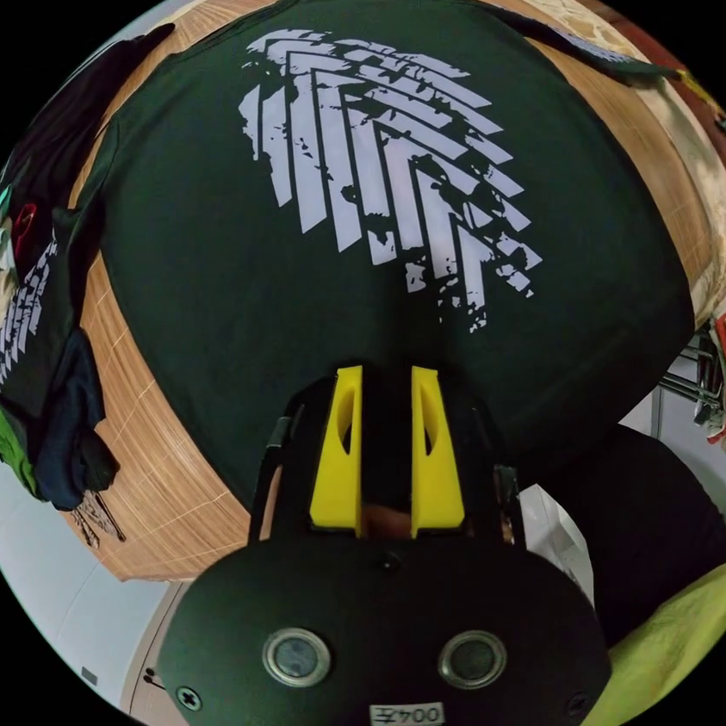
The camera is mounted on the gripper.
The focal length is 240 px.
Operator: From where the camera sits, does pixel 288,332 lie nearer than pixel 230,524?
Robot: yep
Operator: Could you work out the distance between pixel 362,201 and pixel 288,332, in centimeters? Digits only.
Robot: 12.9
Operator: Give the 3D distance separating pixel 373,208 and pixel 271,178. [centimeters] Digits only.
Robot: 10.3
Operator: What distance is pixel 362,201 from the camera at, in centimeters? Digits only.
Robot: 18.0
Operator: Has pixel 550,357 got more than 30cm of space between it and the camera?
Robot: nope
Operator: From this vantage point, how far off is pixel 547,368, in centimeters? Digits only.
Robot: 19.0
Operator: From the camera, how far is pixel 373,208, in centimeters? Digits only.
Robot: 18.1
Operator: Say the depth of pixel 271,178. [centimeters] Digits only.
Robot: 18.1
